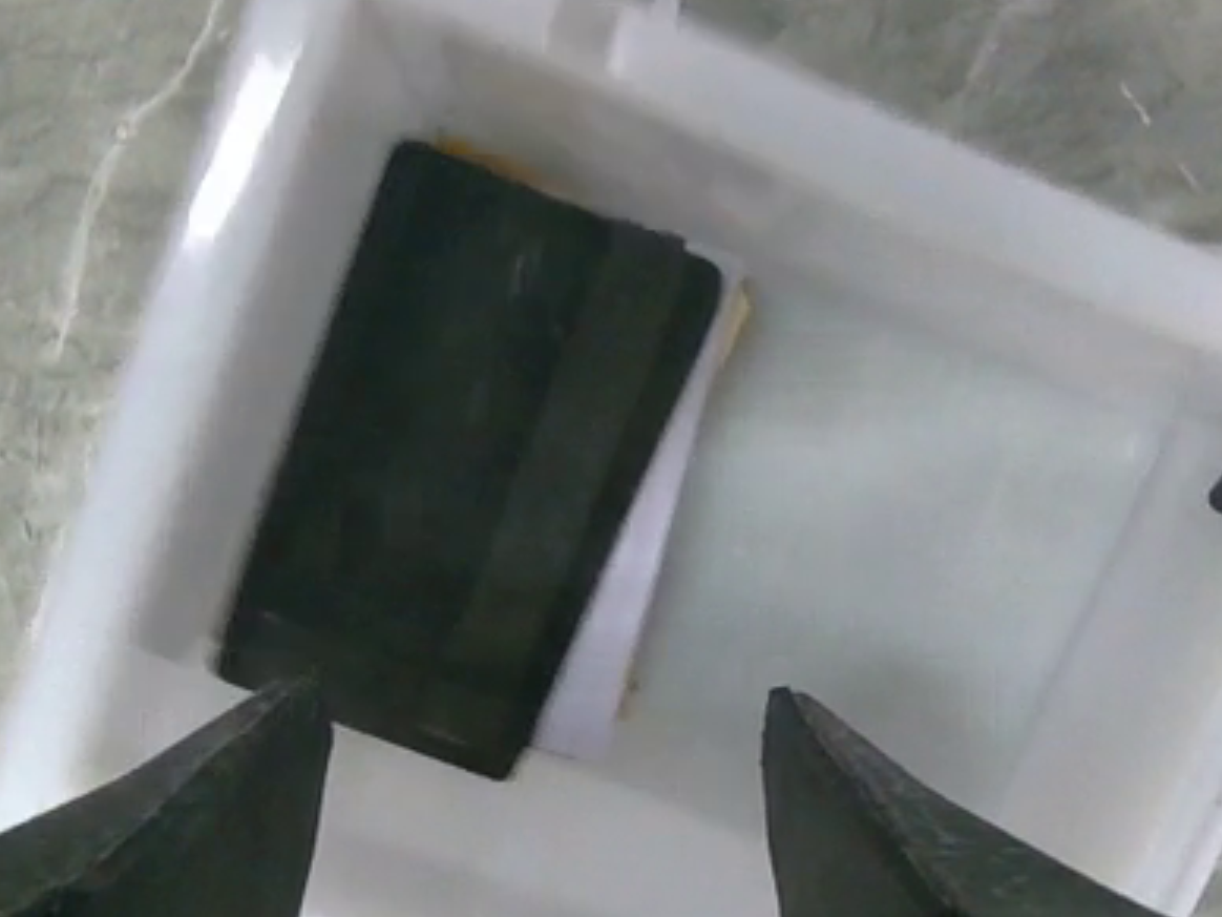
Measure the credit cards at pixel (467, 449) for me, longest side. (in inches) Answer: ~3.6 inches
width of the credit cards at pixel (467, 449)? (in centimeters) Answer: ~5.4 centimeters
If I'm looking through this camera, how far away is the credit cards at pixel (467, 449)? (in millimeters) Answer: ~196 millimeters
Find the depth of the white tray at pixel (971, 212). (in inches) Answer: ~5.6 inches
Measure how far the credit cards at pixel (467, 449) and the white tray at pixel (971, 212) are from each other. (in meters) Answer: ~0.086 meters
